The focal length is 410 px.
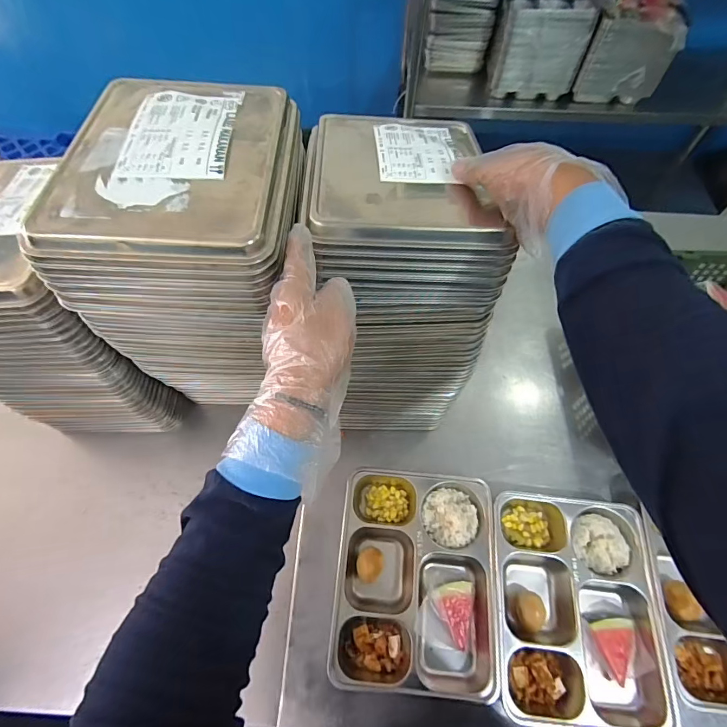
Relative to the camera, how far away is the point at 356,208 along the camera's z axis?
1.351 feet

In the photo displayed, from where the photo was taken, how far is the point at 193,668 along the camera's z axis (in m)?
0.25

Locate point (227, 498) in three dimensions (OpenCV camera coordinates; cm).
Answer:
(-9.2, 9.1, 27.9)

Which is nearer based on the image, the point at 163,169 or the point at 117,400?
the point at 163,169

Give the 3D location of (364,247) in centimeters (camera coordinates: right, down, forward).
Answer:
(0.1, -11.5, 41.1)

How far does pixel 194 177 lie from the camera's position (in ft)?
1.29

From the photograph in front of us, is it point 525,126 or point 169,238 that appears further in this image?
point 525,126

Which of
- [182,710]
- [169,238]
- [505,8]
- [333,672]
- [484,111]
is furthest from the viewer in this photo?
[484,111]

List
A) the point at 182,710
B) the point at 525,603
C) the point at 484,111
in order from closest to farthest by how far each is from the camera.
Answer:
the point at 182,710 < the point at 525,603 < the point at 484,111

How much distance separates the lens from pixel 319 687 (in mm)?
578

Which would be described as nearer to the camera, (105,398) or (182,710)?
(182,710)

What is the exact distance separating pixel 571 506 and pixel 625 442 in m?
0.41

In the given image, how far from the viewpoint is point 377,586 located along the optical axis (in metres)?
0.61

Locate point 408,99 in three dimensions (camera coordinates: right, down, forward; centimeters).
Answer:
(15.5, -90.6, 141.4)

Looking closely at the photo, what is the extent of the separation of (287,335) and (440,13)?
5.513 feet

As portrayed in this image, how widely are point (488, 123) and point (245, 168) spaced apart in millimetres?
1736

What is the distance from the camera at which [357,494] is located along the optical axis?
0.67 metres

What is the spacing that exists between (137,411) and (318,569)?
37.6 cm

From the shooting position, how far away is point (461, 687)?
1.795 feet

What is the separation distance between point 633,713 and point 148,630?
64.8cm

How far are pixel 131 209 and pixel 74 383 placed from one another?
0.34 m

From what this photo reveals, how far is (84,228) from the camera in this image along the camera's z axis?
0.35 metres

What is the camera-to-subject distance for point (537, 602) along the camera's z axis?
0.60m
